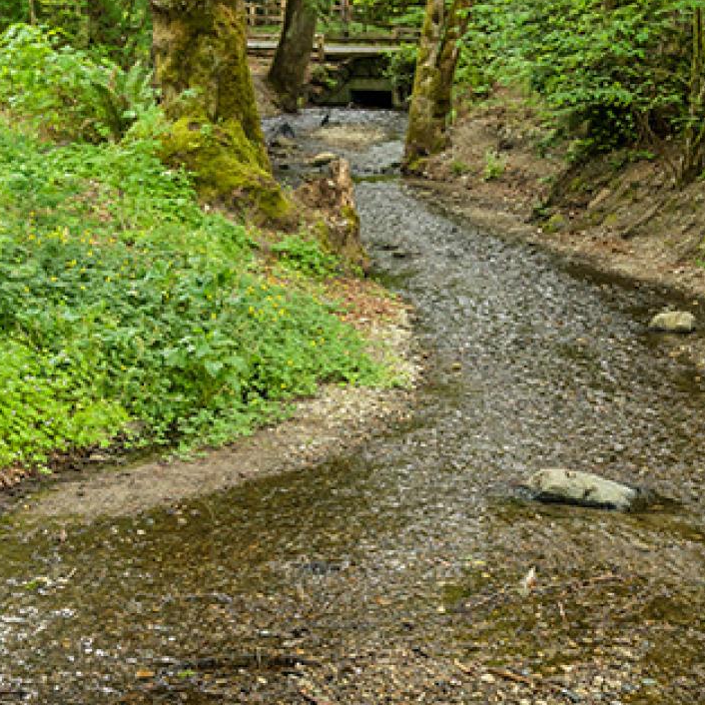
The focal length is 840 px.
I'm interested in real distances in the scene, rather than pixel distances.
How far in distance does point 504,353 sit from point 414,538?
13.1 feet

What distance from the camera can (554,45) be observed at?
43.0 feet

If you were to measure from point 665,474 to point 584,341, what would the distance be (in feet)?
10.6

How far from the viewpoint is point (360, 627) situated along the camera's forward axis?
14.6ft

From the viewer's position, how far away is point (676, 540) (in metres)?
5.36

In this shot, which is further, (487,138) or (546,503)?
(487,138)

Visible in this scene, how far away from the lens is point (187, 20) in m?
10.3

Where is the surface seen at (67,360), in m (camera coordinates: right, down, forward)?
(-2.08, 0.06, 6.23)

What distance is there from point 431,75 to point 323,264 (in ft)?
33.9

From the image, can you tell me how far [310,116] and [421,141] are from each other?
340 inches

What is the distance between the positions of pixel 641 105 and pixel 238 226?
7247 millimetres

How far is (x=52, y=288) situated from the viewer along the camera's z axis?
6.77 metres

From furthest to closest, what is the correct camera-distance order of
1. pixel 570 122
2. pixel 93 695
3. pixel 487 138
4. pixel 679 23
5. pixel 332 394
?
pixel 487 138, pixel 570 122, pixel 679 23, pixel 332 394, pixel 93 695

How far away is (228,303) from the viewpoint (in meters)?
7.32

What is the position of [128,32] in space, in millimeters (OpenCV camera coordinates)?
(-4197, -5999, 15836)

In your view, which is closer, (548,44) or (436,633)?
(436,633)

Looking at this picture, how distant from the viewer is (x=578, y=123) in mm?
15068

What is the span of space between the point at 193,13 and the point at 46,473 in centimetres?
673

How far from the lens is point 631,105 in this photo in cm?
1341

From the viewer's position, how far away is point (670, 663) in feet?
13.8

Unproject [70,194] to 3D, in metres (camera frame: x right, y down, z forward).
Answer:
(-2.70, -1.52, 8.14)

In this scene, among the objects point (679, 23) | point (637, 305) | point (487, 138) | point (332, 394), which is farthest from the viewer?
point (487, 138)

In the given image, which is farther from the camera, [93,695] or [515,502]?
[515,502]
